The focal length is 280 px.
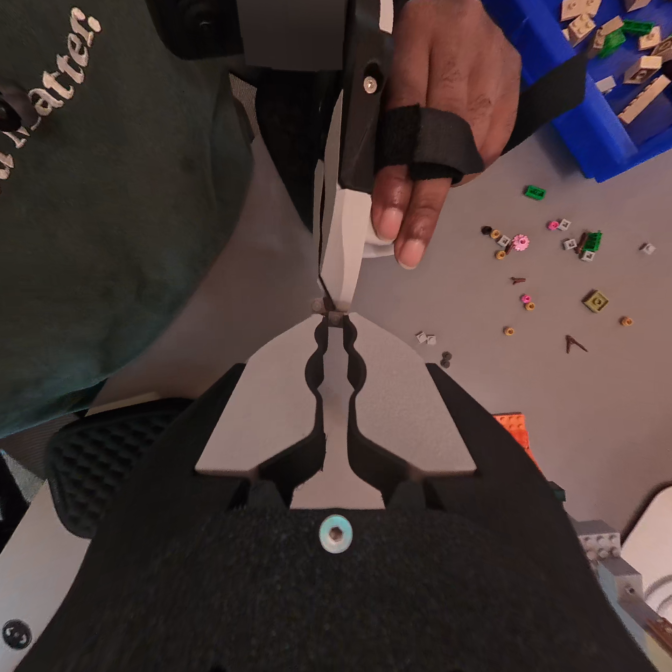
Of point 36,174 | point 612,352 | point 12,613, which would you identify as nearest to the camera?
point 36,174

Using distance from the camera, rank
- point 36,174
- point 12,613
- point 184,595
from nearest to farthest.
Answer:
point 184,595 < point 36,174 < point 12,613

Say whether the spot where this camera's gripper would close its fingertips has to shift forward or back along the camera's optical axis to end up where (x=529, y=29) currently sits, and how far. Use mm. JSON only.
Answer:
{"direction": "forward", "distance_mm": 78}

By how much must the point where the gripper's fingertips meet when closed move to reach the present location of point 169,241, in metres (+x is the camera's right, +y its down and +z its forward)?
(-0.140, -0.071, 0.092)

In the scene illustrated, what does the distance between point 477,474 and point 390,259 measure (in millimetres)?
242

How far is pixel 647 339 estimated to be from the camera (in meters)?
0.267

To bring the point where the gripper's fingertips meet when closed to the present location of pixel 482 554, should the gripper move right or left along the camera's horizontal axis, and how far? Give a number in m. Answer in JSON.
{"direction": "right", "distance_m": 0.024}

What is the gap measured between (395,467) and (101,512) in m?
0.362

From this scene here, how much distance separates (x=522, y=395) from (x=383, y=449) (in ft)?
0.890

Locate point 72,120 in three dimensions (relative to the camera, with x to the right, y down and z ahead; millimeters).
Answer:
(-145, -119, 155)

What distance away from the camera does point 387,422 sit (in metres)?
0.075

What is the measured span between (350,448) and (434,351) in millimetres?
225

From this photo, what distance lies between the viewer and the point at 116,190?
18.7 cm

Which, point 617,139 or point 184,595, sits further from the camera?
point 617,139

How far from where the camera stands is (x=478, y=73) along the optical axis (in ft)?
0.409

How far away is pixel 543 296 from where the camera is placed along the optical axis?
271mm

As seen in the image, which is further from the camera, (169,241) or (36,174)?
(169,241)

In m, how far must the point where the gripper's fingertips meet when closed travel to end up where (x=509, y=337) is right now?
0.214

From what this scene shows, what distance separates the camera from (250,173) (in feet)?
0.921

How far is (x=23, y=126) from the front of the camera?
0.141 metres

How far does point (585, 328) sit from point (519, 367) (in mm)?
71

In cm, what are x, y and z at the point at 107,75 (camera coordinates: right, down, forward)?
(-12.9, -14.8, 16.0)

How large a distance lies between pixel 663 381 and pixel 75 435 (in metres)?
0.574

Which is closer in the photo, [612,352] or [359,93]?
[359,93]

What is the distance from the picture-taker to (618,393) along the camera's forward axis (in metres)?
0.271

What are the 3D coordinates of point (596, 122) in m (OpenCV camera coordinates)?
(0.201, -0.165, 0.218)

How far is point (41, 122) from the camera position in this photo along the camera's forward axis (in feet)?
0.479
